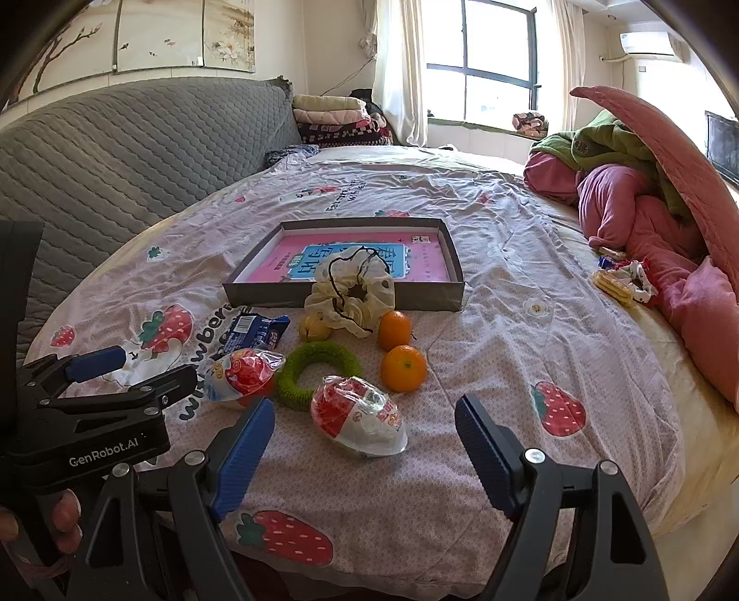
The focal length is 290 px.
What distance separates the spot at pixel (139, 272) from the camera, in centimeters? -> Looking through the camera, the spot at pixel (139, 272) is about 43.2 cm away.
What distance separates the spot at pixel (323, 439) from the camera, in centimeters? -> The scene depth at the spot at pixel (323, 439) is 20.4 cm.
What distance separates the spot at pixel (196, 235) from the camera, in centimeters? -> The range from the camera to the spot at pixel (196, 235) is 54.9 cm.
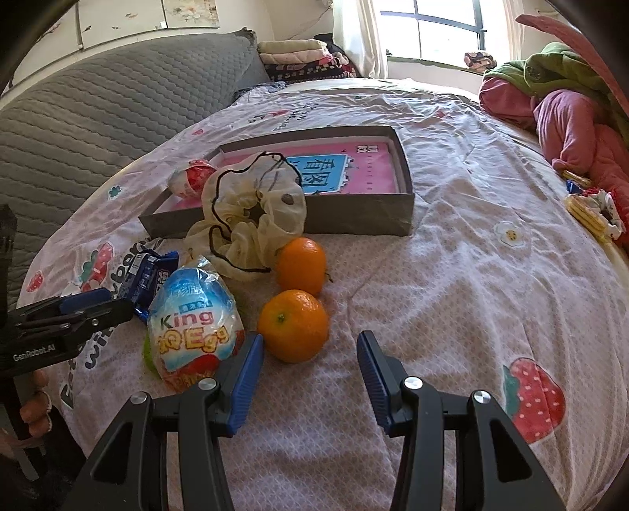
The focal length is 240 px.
What distance separates the spot at pixel (493, 241) from the camera, in centimeters? -> Looking through the camera, the spot at pixel (493, 241) is about 17.1 cm away.
What distance separates the spot at pixel (405, 331) from the camera, in centimeters? -> The scene depth at the spot at pixel (405, 331) is 13.0 cm.
What distance separates the spot at pixel (175, 226) from the camera, in centimeters? -> The range from the camera to the spot at pixel (175, 226) is 23.1 cm.
